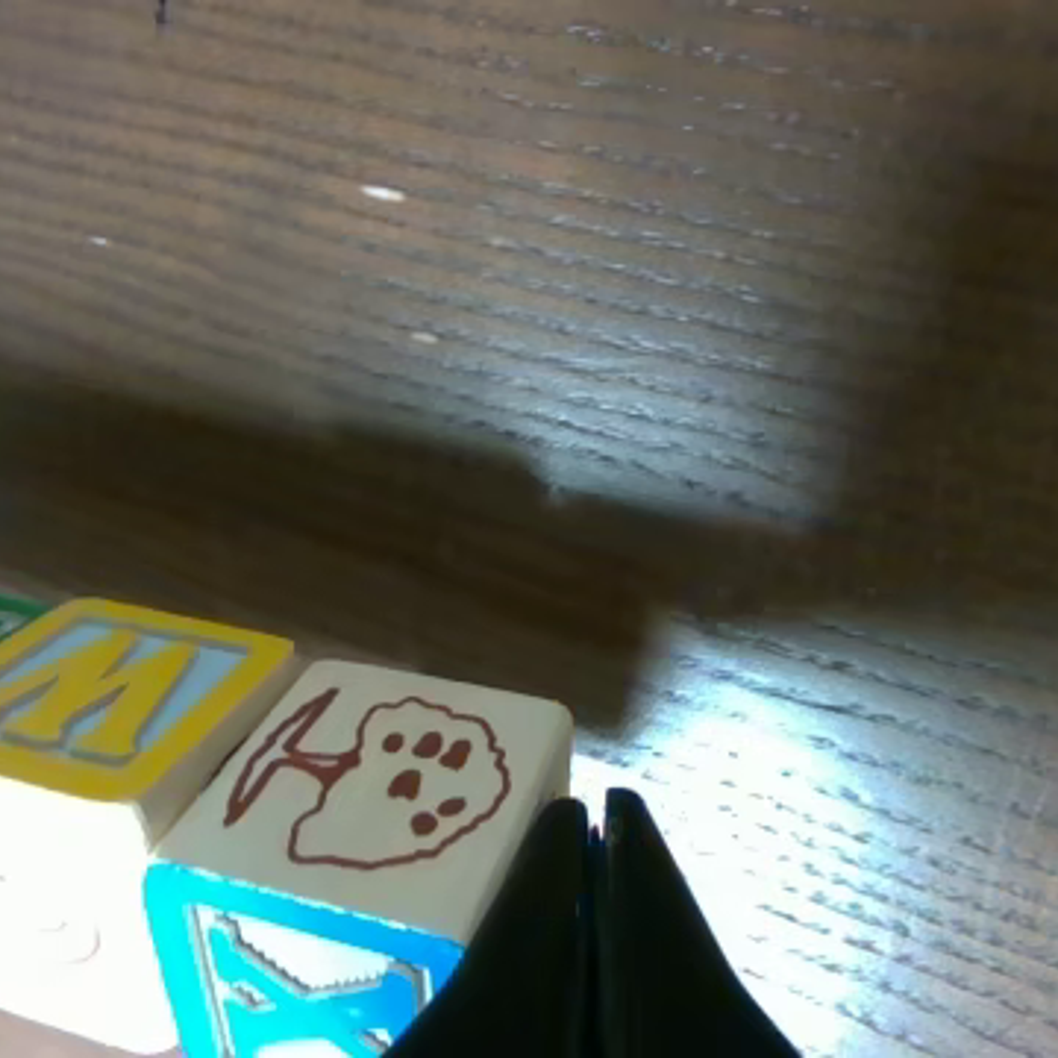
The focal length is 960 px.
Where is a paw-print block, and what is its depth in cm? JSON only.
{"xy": [336, 853], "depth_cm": 8.2}
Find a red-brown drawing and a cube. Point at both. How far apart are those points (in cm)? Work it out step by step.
Red-brown drawing: at (415, 783), depth ≈ 8.9 cm
Cube: at (36, 765), depth ≈ 8.7 cm
Difference across the image ≈ 3.4 cm
Depth difference = 8.9 − 8.7 = 0.2 cm
Total distance = √(difference across the image² + depth difference²) = √(3.4² + 0.2²) = 3.4 cm
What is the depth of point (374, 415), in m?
0.12
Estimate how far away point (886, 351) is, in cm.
10.0
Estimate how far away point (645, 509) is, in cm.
11.3
